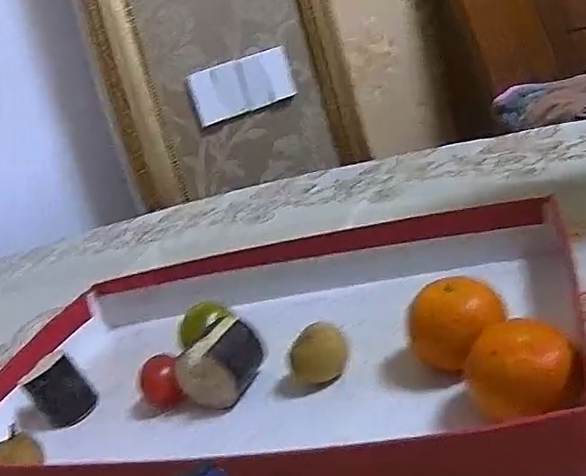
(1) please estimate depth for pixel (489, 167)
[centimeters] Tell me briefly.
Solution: 54.9 cm, roughly.
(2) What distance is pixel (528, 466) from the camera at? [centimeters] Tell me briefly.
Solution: About 18.6 cm from the camera.
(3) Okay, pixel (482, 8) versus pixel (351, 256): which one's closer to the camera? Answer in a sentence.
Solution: It's pixel (351, 256).
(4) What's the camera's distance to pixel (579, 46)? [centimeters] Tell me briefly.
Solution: Around 127.6 cm.
